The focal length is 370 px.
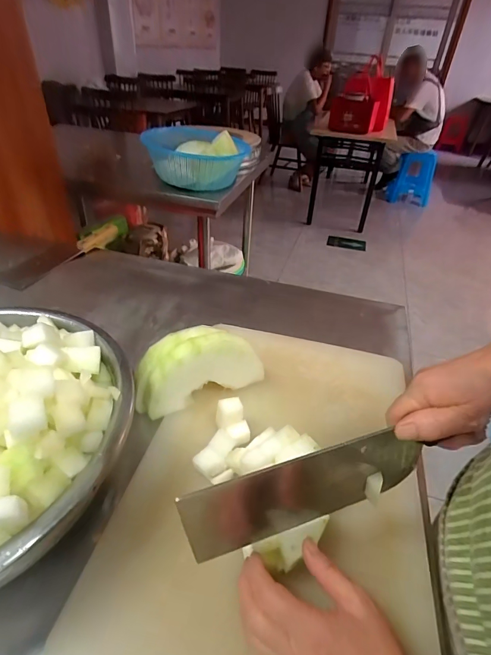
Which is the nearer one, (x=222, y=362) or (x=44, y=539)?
(x=44, y=539)

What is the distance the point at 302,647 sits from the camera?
25.9 centimetres

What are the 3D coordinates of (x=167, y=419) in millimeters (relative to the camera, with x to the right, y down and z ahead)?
(-100, 118, 472)

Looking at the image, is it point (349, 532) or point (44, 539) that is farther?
point (349, 532)

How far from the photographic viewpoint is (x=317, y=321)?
2.139 feet

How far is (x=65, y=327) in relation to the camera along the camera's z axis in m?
0.47

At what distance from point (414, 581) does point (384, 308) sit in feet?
1.60

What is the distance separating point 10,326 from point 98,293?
242mm

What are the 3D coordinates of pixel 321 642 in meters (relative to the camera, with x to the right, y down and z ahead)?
(0.053, 0.219, 0.256)

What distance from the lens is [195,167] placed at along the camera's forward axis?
1164 mm

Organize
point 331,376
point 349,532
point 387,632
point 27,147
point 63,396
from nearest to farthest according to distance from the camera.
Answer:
point 387,632
point 63,396
point 349,532
point 331,376
point 27,147

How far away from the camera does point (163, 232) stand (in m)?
2.00

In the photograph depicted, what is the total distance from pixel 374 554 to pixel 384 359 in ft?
0.95

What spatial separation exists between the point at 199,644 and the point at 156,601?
0.172 ft

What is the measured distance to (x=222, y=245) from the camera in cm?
175.1

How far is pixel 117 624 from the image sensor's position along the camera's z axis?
0.32 meters

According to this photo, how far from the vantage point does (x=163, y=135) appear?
4.350 feet

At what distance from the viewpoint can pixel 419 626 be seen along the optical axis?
1.064 feet

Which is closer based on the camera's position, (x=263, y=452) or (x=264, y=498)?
(x=264, y=498)

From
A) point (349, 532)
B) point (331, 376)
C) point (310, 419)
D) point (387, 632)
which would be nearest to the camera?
point (387, 632)

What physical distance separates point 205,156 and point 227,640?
1.13m

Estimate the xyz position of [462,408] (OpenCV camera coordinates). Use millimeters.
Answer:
(161, 60, 273)

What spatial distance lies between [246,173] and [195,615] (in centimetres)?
152.5
